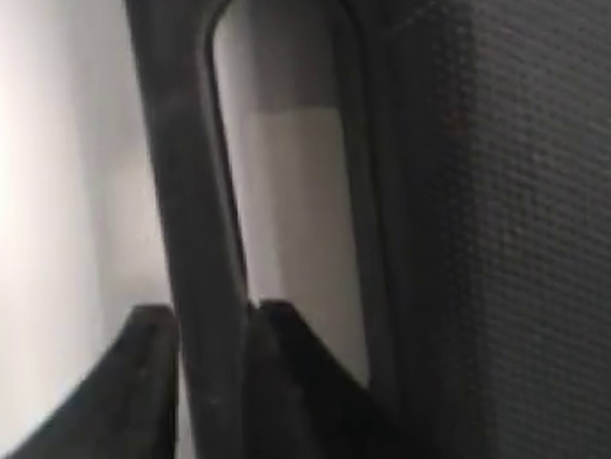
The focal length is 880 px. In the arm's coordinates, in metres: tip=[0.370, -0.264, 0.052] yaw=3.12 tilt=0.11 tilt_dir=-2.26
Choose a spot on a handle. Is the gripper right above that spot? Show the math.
Handle: at (183, 138)
Going straight down, the gripper lands at: (203, 314)
Error right in the image ≈ -0.004 m
Error up in the image ≈ 0.031 m
Image right, in the arm's axes = (cos(yaw), sin(yaw)) = (cos(3.12), sin(3.12)) = (-1.000, 0.022)
Image up, in the arm's axes = (-sin(yaw), cos(yaw)) = (-0.022, -1.000)
Move = error right × image right + error up × image up = -0.004 × (-1.000, 0.022) + 0.031 × (-0.022, -1.000) = (0.003, -0.031) m
Goal = tip + move = (0.370, -0.264) + (0.003, -0.031) = (0.373, -0.295) m
Length of the move = √(0.003² + (-0.031)²) = 0.031 m
Lined up (within 0.02 m)? 0.031 ≥ 0.02, so no
